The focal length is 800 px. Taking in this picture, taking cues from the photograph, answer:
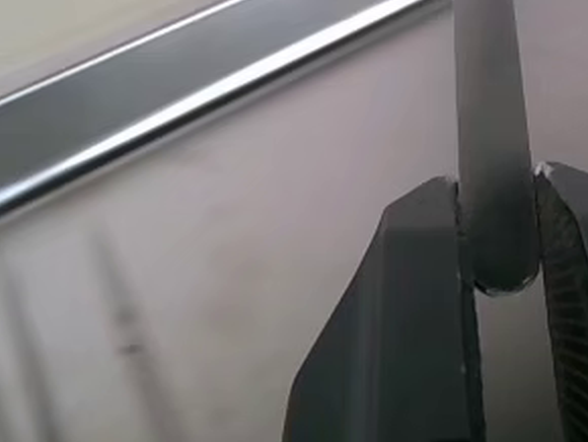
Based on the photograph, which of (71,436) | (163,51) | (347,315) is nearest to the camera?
(347,315)

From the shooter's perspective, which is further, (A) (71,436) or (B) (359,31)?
(B) (359,31)

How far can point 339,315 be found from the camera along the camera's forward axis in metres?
0.076

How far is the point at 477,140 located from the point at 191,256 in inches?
5.23

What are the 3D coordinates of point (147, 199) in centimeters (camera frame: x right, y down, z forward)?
(-4.0, -0.7, 23.6)

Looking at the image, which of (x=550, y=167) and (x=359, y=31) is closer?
(x=550, y=167)

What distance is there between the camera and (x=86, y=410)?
0.659ft

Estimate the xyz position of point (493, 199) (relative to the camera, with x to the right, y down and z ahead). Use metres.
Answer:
(0.025, -0.003, 0.097)

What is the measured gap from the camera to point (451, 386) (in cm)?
6.3

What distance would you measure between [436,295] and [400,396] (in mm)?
11

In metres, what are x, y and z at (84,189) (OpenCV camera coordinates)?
(-0.058, -0.010, 0.239)

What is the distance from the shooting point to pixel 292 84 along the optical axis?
0.255 meters

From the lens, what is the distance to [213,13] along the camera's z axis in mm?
244

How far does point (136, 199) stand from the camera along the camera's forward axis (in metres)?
0.236

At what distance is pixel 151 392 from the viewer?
7.90 inches

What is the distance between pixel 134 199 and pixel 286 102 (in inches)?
2.12

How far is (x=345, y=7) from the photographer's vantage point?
0.258m

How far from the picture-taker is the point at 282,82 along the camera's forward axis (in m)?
0.255

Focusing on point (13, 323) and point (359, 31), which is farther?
point (359, 31)

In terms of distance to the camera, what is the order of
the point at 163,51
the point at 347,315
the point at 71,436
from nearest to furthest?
1. the point at 347,315
2. the point at 71,436
3. the point at 163,51

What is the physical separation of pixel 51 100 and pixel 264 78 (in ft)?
0.203

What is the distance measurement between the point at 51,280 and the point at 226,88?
7.4cm

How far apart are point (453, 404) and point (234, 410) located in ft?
0.450
